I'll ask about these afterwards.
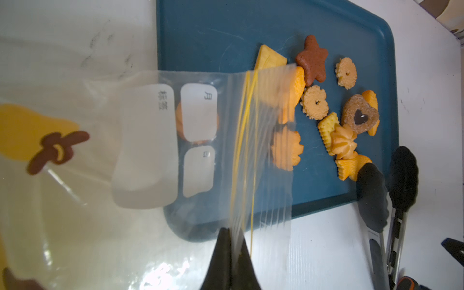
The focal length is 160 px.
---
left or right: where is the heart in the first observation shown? Right
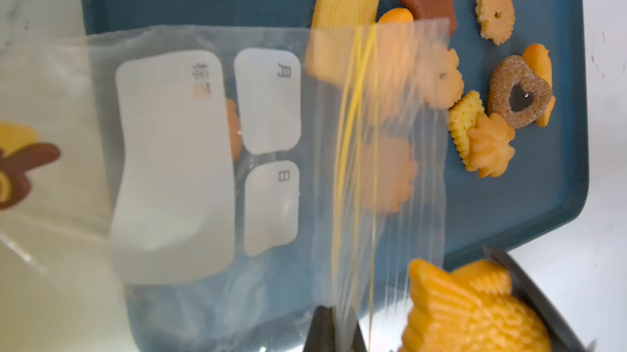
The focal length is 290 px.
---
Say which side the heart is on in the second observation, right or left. Right
